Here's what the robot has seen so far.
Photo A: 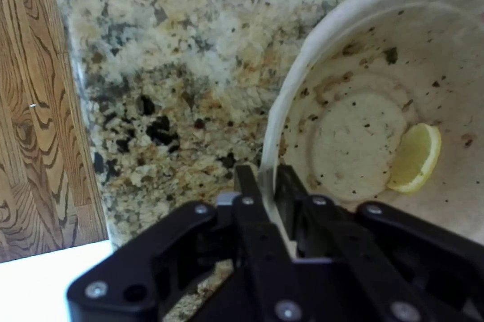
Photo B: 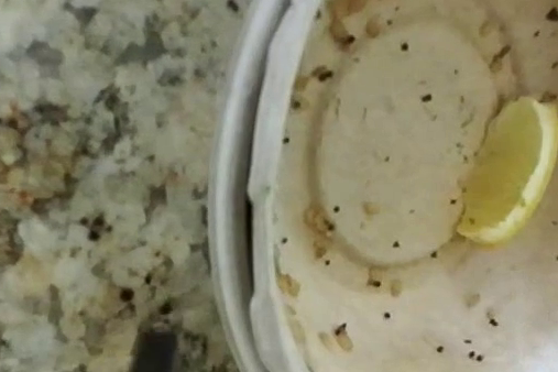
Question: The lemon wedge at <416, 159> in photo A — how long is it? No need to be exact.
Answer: Maybe 0.05 m.

